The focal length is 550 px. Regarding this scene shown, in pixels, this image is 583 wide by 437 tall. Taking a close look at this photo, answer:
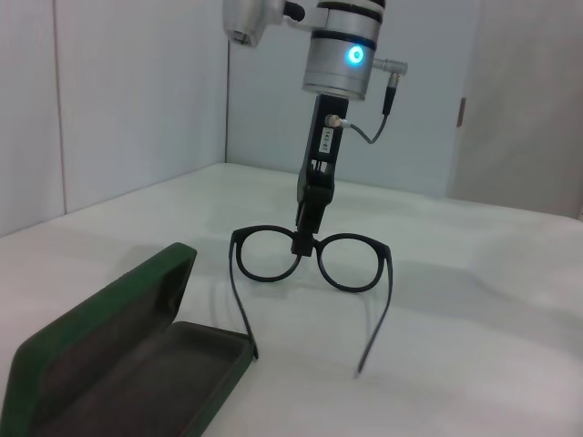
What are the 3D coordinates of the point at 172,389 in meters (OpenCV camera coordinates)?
(-0.070, 0.104, 0.345)

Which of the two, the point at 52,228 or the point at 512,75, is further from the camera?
the point at 512,75

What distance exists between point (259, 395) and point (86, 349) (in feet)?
0.37

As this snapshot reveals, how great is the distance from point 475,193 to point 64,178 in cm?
143.8

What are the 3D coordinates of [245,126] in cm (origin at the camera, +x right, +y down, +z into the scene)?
(-7.0, -16.7, 97.2)

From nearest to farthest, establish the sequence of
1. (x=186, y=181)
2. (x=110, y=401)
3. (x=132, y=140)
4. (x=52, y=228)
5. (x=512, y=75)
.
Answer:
(x=110, y=401) → (x=52, y=228) → (x=132, y=140) → (x=186, y=181) → (x=512, y=75)

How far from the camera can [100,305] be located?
299 millimetres

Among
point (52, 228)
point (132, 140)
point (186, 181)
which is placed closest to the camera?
point (52, 228)

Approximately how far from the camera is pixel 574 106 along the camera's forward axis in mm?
1689

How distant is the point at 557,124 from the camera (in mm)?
1707

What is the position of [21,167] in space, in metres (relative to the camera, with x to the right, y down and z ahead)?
(-0.271, -0.055, 0.576)

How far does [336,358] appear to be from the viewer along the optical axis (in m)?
0.41

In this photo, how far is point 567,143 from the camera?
1724mm

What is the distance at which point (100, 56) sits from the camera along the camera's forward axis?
655 millimetres

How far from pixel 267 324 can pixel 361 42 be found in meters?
0.23

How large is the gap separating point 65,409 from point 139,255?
0.27 meters

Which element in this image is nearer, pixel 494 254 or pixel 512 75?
pixel 494 254

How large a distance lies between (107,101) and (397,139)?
0.44m

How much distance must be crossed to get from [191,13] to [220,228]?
14.16 inches

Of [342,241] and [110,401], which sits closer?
[110,401]

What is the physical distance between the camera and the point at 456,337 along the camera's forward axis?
44.7 cm

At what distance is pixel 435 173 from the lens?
2.848 ft

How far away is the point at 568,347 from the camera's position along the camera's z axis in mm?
443
